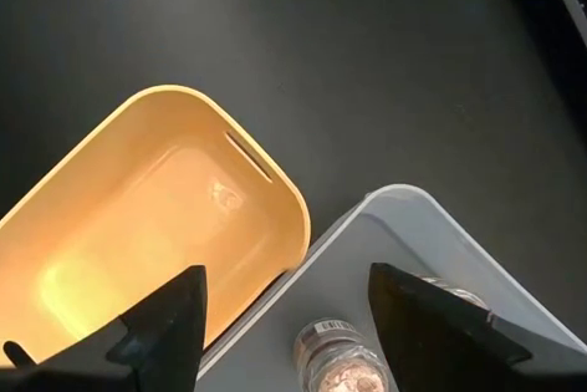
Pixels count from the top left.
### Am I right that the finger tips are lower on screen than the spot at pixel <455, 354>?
no

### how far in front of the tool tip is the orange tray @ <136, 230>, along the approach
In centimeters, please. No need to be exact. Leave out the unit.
12

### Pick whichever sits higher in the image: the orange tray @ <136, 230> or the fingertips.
the orange tray @ <136, 230>

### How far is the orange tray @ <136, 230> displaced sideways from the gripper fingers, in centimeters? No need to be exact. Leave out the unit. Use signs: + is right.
-8

